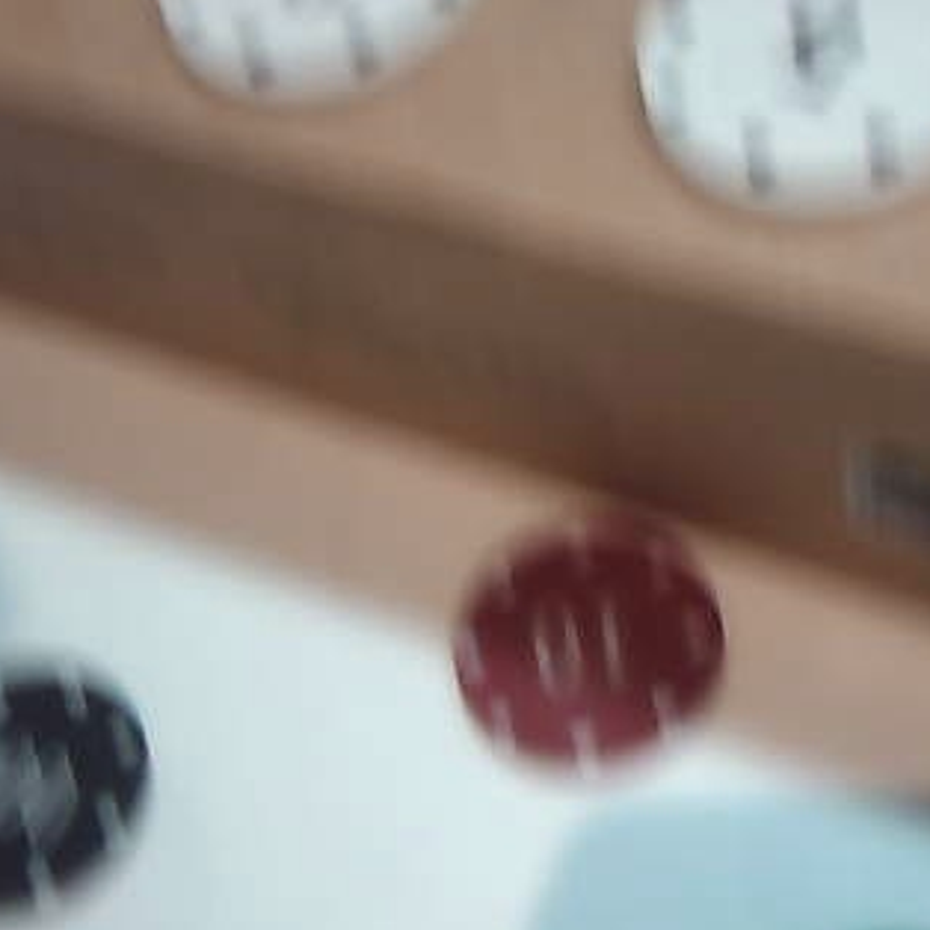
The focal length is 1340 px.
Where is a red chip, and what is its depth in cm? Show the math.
Location: (590, 641)
Edge pixels: (467, 704), (705, 585)
Size in pixels = √((705 − 467)² + (704 − 585)²) = 266 px
Real size ≈ 3.8 cm
Depth = focal length × real size ÷ size in pixels = 1340 × 3.8 ÷ 266 = 19.1 cm
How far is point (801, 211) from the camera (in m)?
0.137
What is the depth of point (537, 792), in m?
0.186
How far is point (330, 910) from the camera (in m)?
0.184
